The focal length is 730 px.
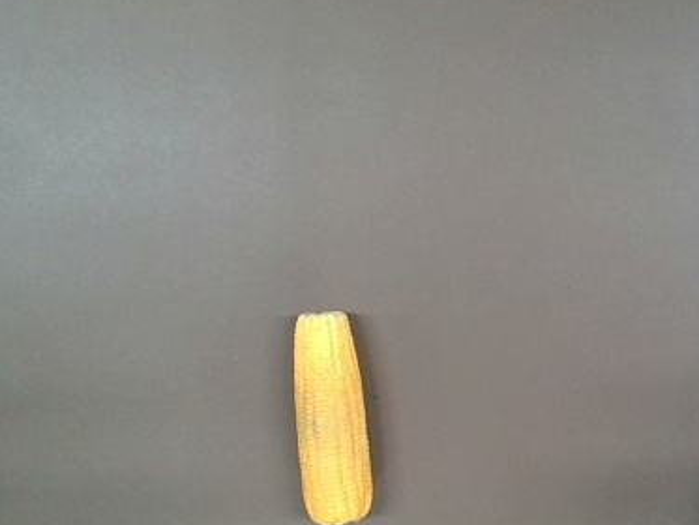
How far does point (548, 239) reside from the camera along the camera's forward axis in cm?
51.3

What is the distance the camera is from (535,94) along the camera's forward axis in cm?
50.8

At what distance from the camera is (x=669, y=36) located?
1.615 ft

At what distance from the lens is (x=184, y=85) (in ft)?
1.785

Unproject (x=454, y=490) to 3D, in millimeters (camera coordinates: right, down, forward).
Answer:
(79, 173, 534)

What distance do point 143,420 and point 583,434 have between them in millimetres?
333

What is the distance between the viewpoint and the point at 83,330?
567 mm

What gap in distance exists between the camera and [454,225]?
0.523m

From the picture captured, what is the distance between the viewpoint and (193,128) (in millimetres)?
545

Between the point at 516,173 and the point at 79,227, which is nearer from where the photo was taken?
the point at 516,173

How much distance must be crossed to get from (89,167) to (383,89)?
0.219 m

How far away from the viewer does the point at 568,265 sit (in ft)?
1.679

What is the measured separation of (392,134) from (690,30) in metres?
0.219

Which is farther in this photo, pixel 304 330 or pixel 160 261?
pixel 160 261

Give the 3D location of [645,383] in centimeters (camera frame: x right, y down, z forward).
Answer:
(21.8, 8.8, 50.7)

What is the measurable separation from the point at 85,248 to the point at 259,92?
17.1 centimetres

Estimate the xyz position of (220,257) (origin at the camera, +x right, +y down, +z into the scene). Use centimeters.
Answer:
(-9.2, -0.2, 55.0)

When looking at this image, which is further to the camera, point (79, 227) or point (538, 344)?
point (79, 227)

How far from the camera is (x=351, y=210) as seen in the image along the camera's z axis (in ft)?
1.750

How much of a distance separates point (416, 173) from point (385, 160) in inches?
0.96

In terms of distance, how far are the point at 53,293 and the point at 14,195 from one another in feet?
0.244
